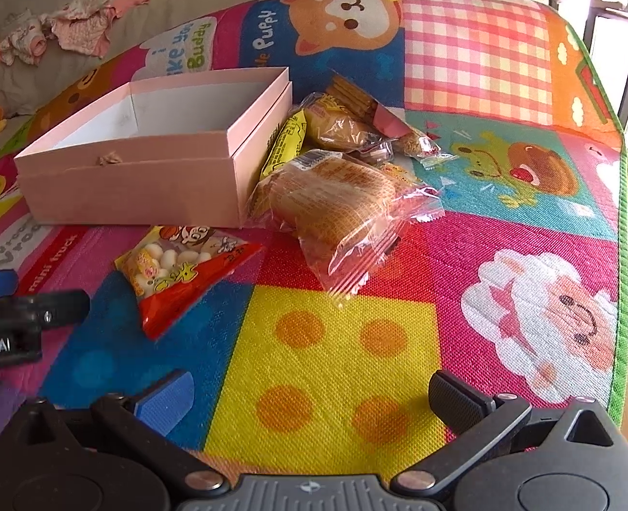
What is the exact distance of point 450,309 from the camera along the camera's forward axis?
184 mm

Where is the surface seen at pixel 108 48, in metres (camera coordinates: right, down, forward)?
(-0.680, -0.716, 0.923)

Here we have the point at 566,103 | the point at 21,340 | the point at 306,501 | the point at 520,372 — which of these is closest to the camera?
the point at 306,501

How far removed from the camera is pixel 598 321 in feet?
0.568

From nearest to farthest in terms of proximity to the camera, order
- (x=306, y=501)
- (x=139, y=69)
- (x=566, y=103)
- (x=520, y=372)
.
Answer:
(x=306, y=501), (x=520, y=372), (x=566, y=103), (x=139, y=69)

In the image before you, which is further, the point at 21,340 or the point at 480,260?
the point at 480,260

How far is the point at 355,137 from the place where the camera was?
30.3 centimetres

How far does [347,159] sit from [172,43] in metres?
0.371

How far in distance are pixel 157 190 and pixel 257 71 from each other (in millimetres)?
197

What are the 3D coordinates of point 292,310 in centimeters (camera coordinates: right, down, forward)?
(-1.1, 2.8, 18.3)

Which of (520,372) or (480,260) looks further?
(480,260)

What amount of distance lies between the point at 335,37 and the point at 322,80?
60mm

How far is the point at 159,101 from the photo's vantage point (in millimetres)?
362

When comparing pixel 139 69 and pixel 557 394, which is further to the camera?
pixel 139 69

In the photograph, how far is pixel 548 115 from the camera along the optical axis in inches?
14.13

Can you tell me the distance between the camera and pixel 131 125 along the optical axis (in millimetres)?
371

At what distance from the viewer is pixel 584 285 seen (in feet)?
0.647

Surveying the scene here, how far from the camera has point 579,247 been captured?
227 millimetres

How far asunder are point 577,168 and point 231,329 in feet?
1.233

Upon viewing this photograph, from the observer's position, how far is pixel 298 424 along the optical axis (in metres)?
0.135

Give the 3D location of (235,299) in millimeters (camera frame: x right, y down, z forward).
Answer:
(-42, 23, 189)

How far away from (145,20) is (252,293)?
1157mm

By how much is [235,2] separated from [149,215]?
0.984 m
